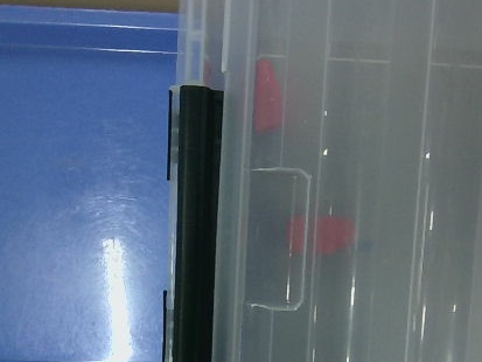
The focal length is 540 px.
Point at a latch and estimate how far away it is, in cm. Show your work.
Location: (193, 234)
Edge pixels: (171, 235), (216, 237)
Apparent size = sqrt((216 - 171)**2 + (237 - 235)**2) = 45 px
Actual size ~ 2.7 cm
Distance from the camera = focal length * actual size / apparent size = 540 * 2.7 / 45 = 32.4 cm
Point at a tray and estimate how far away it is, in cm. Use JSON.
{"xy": [54, 204], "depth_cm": 48.4}
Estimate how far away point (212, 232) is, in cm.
32.2
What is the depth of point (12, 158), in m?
0.480
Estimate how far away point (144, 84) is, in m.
0.479
